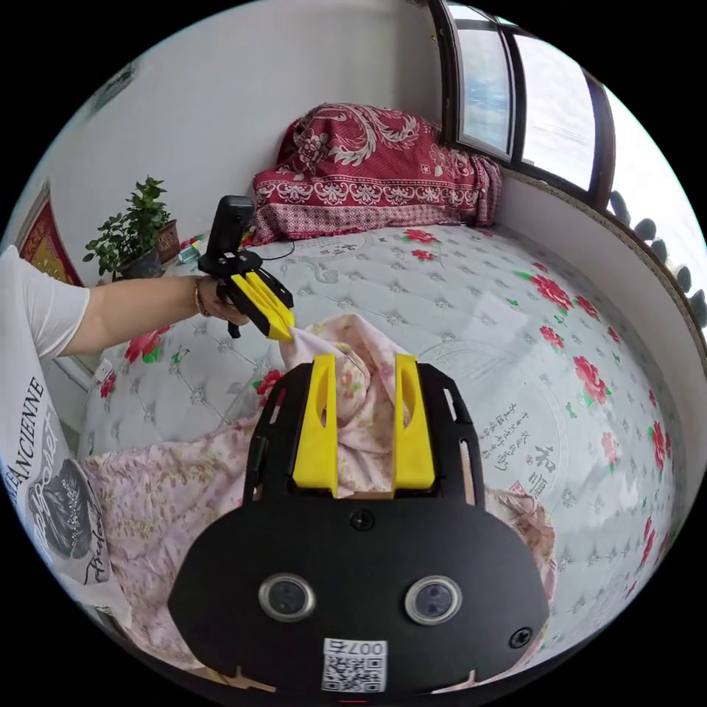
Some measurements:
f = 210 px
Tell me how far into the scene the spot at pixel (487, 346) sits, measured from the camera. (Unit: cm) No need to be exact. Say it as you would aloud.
thirty-six centimetres
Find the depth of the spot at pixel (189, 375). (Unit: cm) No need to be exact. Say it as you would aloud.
thirty-three centimetres
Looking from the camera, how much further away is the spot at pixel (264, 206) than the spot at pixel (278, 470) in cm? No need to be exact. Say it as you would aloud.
fifty-two centimetres
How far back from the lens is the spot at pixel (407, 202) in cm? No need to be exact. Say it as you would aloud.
seventy centimetres
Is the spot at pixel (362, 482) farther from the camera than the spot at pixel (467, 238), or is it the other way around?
the spot at pixel (467, 238)
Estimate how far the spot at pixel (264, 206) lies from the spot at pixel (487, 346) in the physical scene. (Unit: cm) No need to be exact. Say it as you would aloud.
eighty-three centimetres
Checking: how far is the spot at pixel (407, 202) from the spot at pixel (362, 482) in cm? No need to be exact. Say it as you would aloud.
ninety-six centimetres
